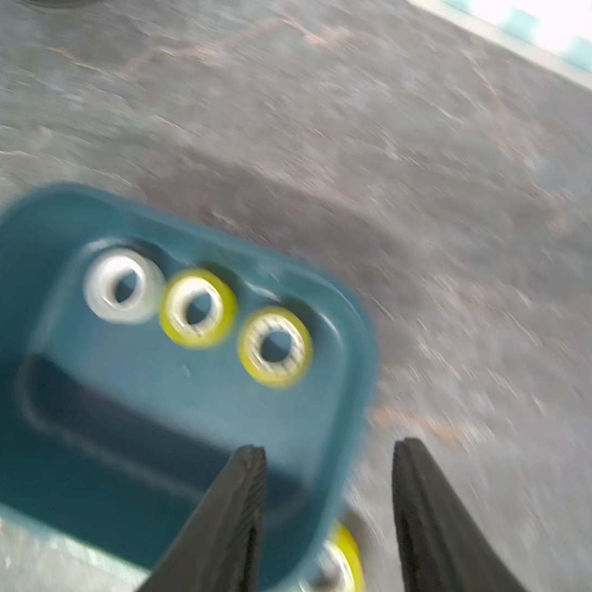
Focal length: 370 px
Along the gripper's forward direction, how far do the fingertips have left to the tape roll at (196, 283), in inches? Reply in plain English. Roughly 6.4 inches ahead of the tips.
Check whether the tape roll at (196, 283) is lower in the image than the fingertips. No.
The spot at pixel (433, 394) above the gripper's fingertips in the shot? Yes.
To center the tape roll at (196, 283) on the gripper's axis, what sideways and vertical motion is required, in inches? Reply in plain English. Move 3.7 inches to the left and 1.5 inches down.
